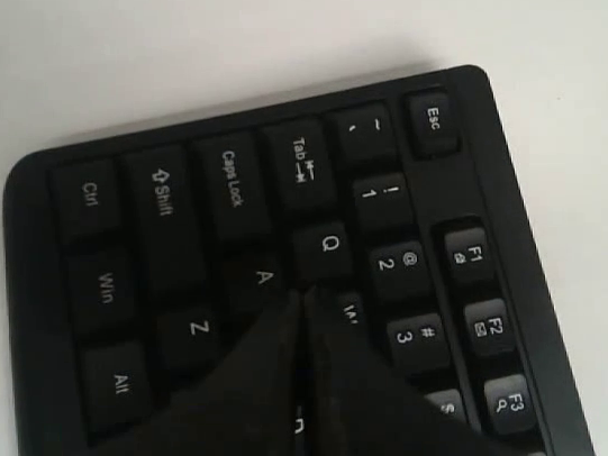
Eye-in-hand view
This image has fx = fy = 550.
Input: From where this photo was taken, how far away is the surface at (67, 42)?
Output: 167 mm
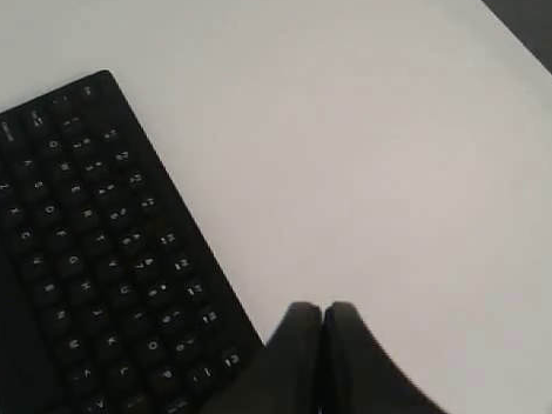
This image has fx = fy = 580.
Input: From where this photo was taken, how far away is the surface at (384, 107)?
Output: 423 mm
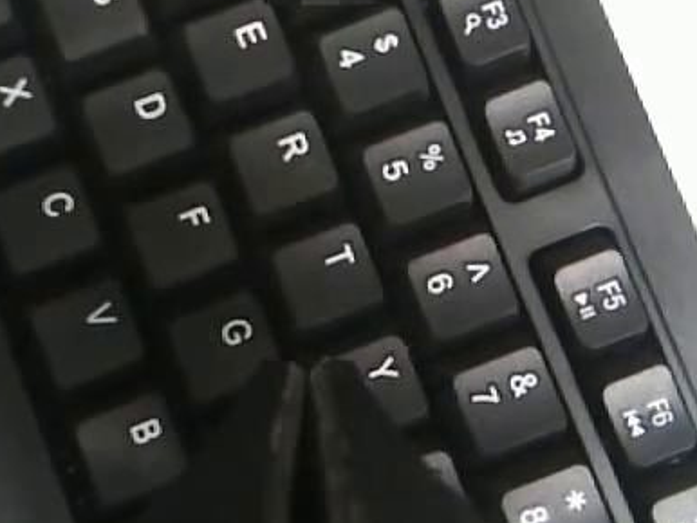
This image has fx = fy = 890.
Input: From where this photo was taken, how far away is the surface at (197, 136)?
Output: 138 mm
